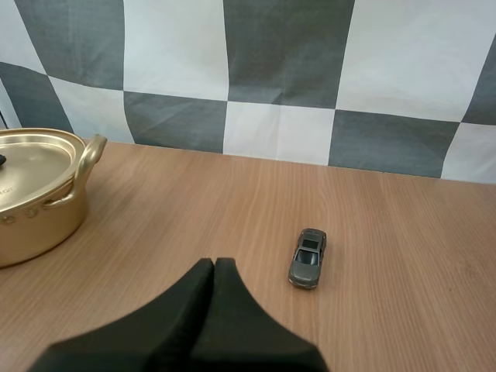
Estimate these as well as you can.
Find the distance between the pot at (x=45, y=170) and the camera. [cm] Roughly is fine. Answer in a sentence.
Looking through the camera, the pot at (x=45, y=170) is about 28 cm away.
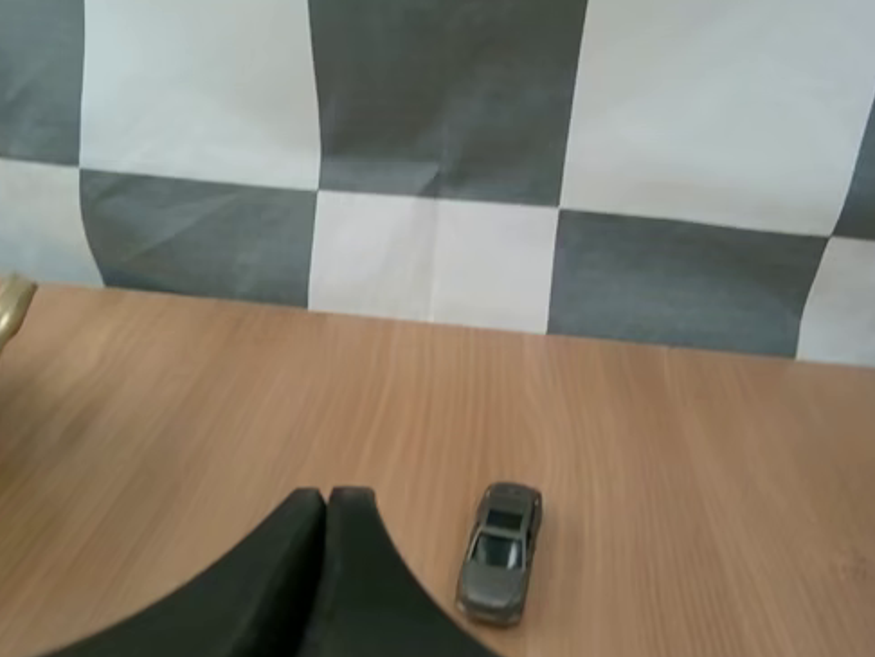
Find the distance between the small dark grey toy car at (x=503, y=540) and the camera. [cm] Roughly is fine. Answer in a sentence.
Looking through the camera, the small dark grey toy car at (x=503, y=540) is about 27 cm away.
